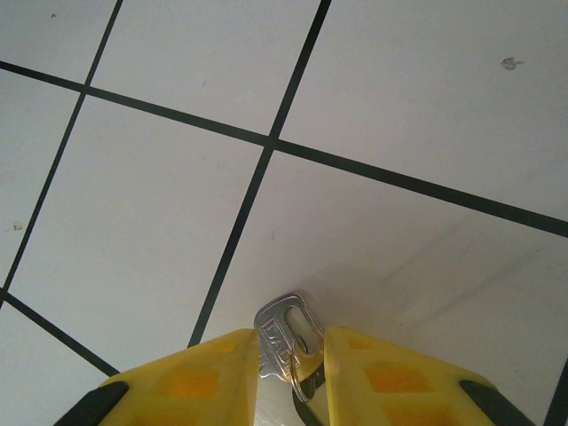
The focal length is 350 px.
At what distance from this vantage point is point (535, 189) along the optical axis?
93 millimetres

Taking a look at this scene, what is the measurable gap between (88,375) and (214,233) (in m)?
0.076

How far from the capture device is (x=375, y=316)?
10.2cm

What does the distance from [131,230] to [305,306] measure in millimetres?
76

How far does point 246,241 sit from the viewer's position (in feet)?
0.393

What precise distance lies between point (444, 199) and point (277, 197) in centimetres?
5.1

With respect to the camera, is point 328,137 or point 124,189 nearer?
point 328,137

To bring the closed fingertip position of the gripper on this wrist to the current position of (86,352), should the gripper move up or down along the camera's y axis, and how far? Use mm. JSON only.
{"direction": "down", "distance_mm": 19}

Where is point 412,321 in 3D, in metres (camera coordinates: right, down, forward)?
(0.036, 0.030, 0.098)

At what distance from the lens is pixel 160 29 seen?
0.149m

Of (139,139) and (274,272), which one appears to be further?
(139,139)

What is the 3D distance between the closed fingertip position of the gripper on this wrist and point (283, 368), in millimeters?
19

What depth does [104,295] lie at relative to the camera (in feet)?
0.451

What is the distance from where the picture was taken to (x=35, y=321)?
14.8 centimetres

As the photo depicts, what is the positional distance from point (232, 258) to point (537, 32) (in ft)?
0.373

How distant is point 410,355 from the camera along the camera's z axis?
0.237 feet

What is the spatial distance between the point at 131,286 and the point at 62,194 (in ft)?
0.189

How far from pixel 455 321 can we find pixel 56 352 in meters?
0.150

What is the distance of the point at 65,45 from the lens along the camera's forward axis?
0.169m

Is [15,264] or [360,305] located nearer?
[360,305]

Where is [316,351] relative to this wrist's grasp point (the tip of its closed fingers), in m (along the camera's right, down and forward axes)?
(0.008, 0.006, 0.012)

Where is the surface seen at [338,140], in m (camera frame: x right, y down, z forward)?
(0.018, -0.025, 0.114)

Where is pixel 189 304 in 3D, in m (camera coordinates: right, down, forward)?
(-0.033, 0.031, 0.124)

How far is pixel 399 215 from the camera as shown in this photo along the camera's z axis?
10.4 cm

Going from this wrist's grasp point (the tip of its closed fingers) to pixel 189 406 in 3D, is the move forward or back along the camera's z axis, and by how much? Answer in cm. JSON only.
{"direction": "back", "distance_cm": 3.5}
